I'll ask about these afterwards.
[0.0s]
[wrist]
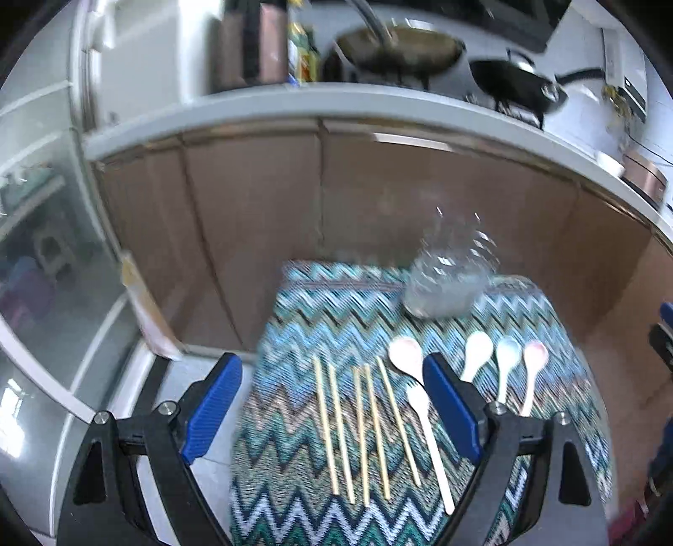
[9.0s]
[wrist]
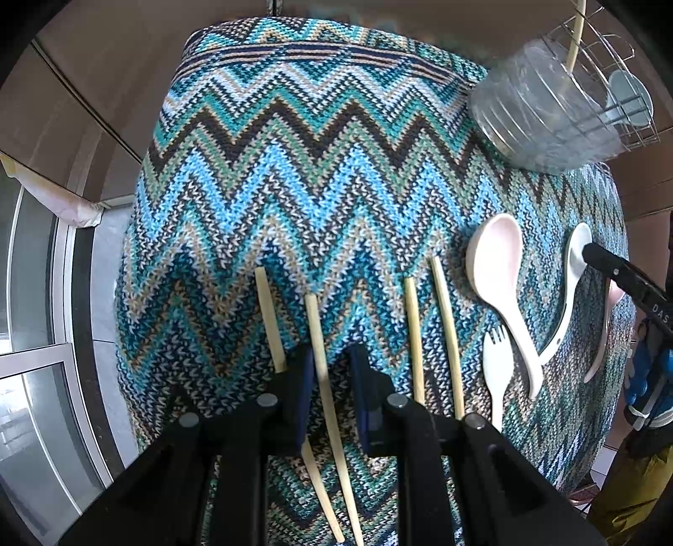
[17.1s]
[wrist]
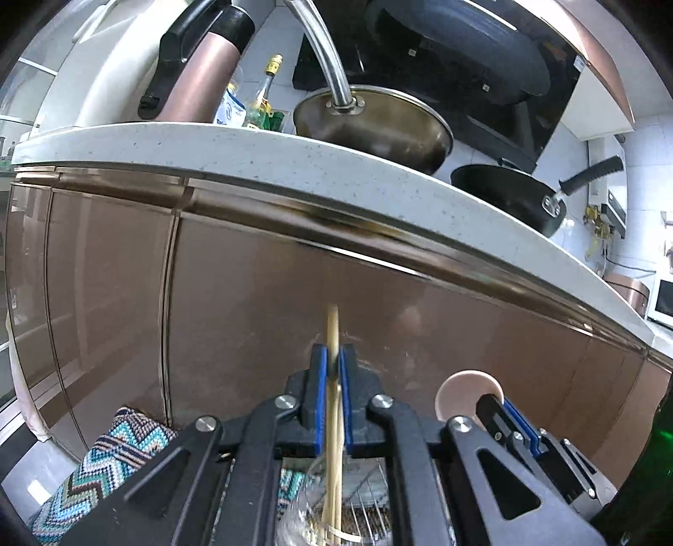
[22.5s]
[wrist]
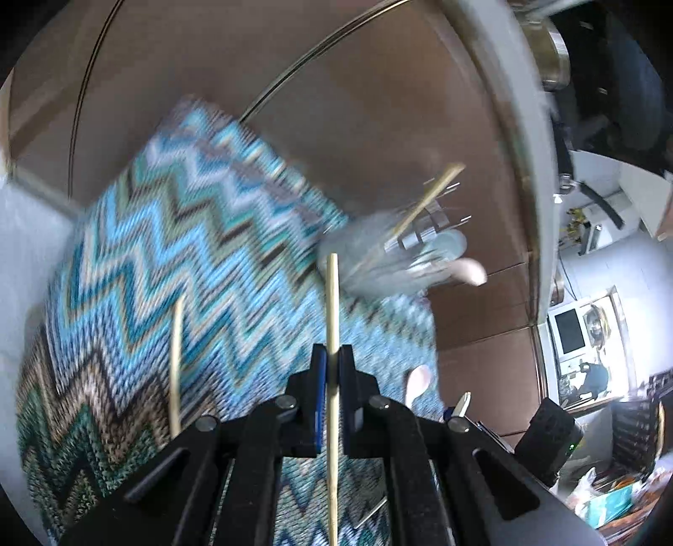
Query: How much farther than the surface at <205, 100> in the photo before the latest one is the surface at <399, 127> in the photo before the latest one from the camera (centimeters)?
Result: Around 9.8 cm.
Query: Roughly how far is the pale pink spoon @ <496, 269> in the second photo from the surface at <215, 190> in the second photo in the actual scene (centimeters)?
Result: Around 15.9 cm.
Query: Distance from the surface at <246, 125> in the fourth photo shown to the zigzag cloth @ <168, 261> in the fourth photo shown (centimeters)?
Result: Around 20.5 cm.
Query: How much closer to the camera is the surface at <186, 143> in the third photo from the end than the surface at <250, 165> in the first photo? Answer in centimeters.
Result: 28.9 cm.
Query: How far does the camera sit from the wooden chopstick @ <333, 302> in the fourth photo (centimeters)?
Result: Around 12.4 cm.
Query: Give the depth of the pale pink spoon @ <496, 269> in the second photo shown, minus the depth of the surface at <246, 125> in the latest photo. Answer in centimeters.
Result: -13.5 cm.
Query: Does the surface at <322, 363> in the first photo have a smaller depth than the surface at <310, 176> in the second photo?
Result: No.
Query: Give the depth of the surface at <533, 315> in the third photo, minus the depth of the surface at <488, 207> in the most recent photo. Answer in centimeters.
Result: -13.0 cm.
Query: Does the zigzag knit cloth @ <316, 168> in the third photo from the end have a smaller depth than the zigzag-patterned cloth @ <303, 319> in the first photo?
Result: Yes.
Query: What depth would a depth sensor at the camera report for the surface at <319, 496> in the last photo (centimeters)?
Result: Around 19.2 cm.
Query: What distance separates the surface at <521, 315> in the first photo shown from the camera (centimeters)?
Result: Around 42.8 cm.
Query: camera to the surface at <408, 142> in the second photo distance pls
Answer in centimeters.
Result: Around 13.5 cm.
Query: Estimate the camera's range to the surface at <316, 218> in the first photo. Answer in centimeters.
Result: Around 46.9 cm.
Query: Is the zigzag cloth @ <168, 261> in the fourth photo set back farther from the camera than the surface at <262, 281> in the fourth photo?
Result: No.
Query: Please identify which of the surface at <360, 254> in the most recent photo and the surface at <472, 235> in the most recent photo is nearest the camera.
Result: The surface at <360, 254> in the most recent photo.
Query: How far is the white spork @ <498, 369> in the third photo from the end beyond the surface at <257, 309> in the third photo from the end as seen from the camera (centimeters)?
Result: Around 2.1 cm.
